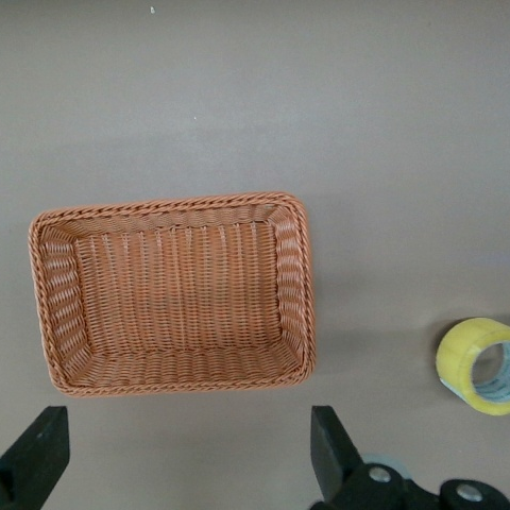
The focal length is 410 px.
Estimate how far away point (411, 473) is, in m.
0.595
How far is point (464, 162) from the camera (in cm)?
53.3
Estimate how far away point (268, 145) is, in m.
0.540
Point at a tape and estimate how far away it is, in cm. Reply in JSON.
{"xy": [490, 364], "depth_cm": 57.1}
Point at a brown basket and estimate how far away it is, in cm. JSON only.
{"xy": [304, 276], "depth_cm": 49.5}
